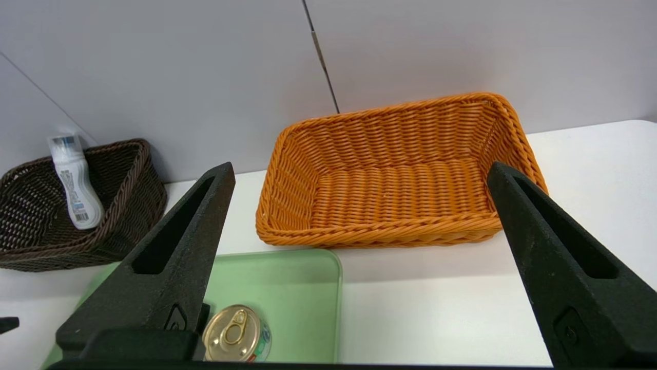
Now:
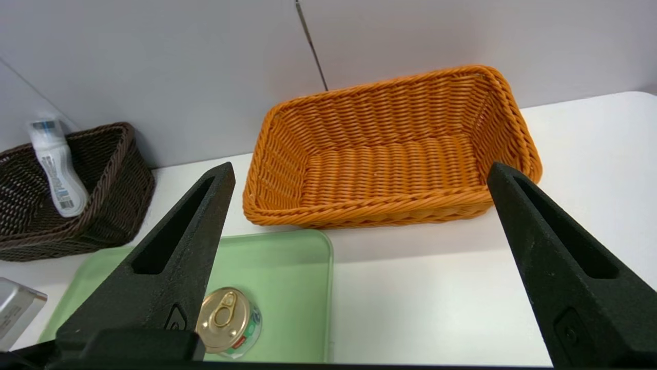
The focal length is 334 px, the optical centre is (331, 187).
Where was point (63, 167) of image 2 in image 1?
[80, 180]
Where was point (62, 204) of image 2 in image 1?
[78, 217]
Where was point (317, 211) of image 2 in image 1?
[328, 233]
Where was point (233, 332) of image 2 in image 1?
[243, 350]
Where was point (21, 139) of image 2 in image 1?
[41, 152]
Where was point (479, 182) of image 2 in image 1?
[487, 206]
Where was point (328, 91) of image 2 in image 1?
[340, 114]
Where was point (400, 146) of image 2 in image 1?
[409, 168]
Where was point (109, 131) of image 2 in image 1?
[126, 147]
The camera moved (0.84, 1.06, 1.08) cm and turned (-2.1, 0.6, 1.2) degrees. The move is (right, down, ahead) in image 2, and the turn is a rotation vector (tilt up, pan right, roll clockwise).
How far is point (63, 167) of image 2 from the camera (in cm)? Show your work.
Same point in image 1: (80, 180)
Lens distortion: small
With the camera's turn undone = (80, 180) rotated by (2.1, -0.6, -1.2) degrees = (74, 173)
Disparity in x = 74 − 63 = 11 px
Pixels from centre = 74 − 331 = -257 px
Depth = (focal length × move right − pixels from centre × move ahead) / disparity = (334 × 0.84 − (-257) × 1.08) / 11 = (280.56 − (-277.56)) / 11 = 558.12 / 11 = 50.7 cm
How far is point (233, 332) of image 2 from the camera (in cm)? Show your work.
Same point in image 1: (243, 350)
Lens distortion: small
With the camera's turn undone = (243, 350) rotated by (2.1, -0.6, -1.2) degrees = (244, 337)
Disparity in x = 244 − 233 = 11 px
Pixels from centre = 244 − 331 = -87 px
Depth = (focal length × move right − pixels from centre × move ahead) / disparity = (334 × 0.84 − (-87) × 1.08) / 11 = (280.56 − (-93.96)) / 11 = 374.52 / 11 = 34.0 cm
